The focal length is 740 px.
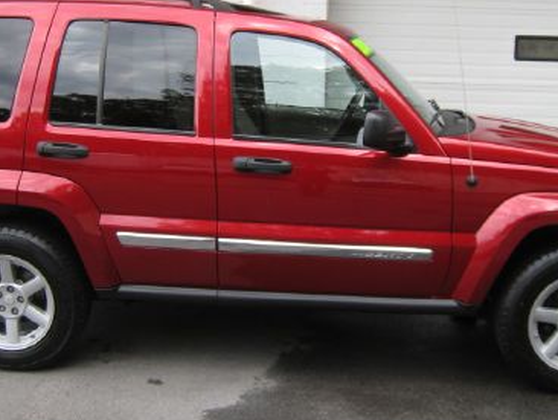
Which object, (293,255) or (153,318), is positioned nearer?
(293,255)

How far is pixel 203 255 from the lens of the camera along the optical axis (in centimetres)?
387

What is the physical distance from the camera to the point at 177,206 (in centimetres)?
383

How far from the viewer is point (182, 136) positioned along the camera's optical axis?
3.78 metres

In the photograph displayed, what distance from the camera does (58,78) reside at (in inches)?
152

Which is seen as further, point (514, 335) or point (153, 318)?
point (153, 318)

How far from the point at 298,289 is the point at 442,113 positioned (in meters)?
1.42

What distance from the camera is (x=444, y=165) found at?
371 centimetres

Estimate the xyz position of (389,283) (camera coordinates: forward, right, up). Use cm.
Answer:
(386, 57, -38)

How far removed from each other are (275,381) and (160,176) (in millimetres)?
1274

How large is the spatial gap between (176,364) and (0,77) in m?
1.84

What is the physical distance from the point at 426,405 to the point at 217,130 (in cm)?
177

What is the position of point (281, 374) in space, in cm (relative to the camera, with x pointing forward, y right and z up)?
(415, 1, -91)

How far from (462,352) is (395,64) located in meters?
3.23

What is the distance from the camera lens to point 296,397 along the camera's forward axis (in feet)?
12.8

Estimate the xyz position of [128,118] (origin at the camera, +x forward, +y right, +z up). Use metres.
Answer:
(3.84, -0.78, 0.48)

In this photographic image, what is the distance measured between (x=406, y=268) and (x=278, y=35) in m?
1.37

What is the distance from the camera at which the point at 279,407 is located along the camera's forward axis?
3.79 m

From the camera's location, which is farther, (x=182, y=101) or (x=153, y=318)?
(x=153, y=318)

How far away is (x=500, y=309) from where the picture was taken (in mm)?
3819

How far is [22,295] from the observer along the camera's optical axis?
4.01m
